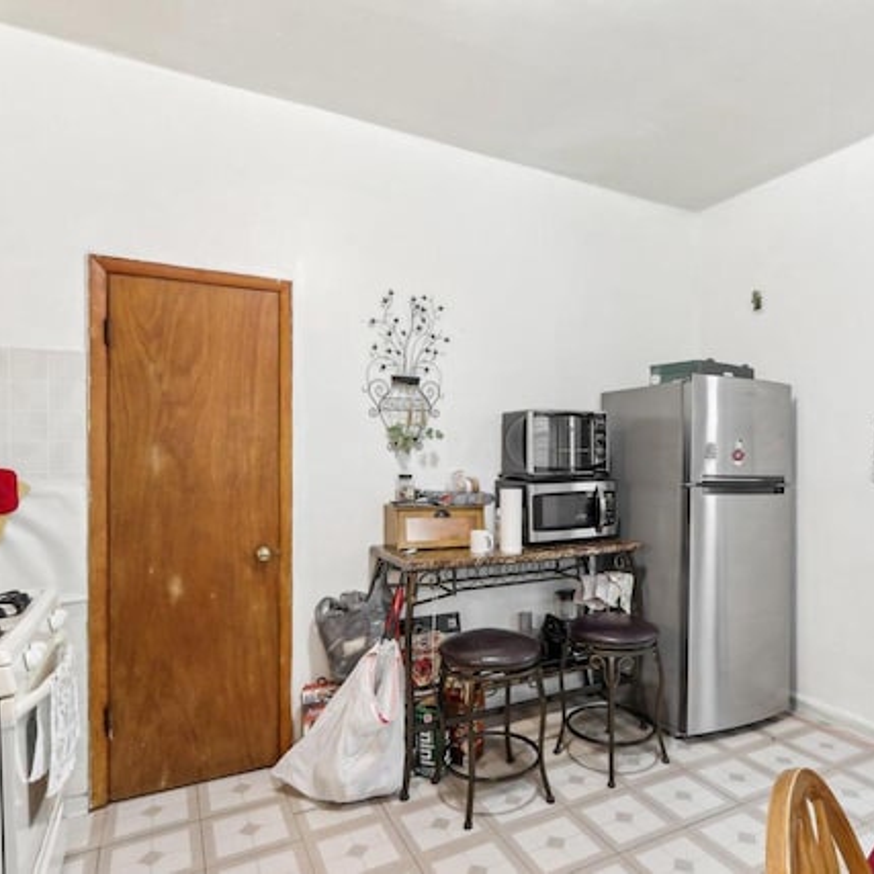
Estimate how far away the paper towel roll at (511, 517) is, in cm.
275.6
